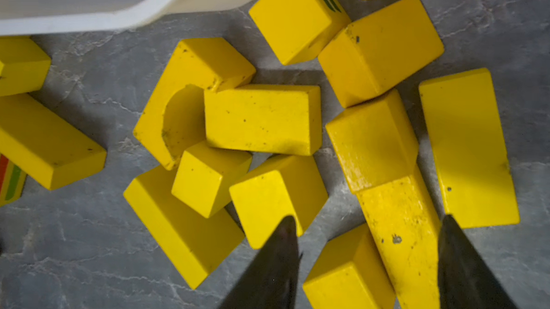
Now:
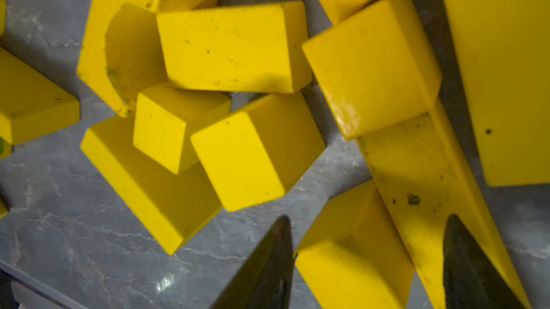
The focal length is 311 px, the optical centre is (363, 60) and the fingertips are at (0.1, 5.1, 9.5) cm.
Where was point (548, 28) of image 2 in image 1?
[485, 122]
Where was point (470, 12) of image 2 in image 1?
[437, 108]
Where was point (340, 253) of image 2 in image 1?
[339, 281]
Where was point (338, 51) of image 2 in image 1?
[351, 131]
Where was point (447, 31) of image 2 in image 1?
[422, 118]
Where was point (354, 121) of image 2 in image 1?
[359, 180]
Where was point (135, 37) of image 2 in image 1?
[188, 107]
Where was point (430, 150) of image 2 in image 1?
[409, 201]
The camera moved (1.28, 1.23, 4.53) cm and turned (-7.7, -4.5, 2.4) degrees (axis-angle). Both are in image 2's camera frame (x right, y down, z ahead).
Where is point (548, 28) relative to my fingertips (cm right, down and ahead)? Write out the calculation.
In image 1: (485, 122)
Lens distortion: small, but non-square pixels can throw off triangulation
Depth by eye ~ 8.1 cm
Right of the camera = (x - centre x) * depth / focal length = (548 - 363) * 8.1 / 311 = 4.8 cm
Down from the camera = (y - centre y) * depth / focal length = (28 - 60) * 8.1 / 311 = -0.8 cm
From the fingertips = (right, down, depth) - fingertips = (4.8, -0.8, 8.1) - (0.1, 5.1, 9.5) = (4.7, -5.9, -1.4) cm
If I closed now, would that point be between the fingertips? no
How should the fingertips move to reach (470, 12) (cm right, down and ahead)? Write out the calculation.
In image 1: (437, 108)
Lens distortion: small, but non-square pixels can throw off triangulation
Depth by eye ~ 8.6 cm
Right of the camera = (x - centre x) * depth / focal length = (470 - 363) * 8.6 / 311 = 3.0 cm
Down from the camera = (y - centre y) * depth / focal length = (12 - 60) * 8.6 / 311 = -1.3 cm
From the fingertips = (right, down, depth) - fingertips = (3.0, -1.3, 8.6) - (0.1, 5.1, 9.5) = (2.9, -6.4, -0.9) cm
If I closed now, would that point be between the fingertips? no
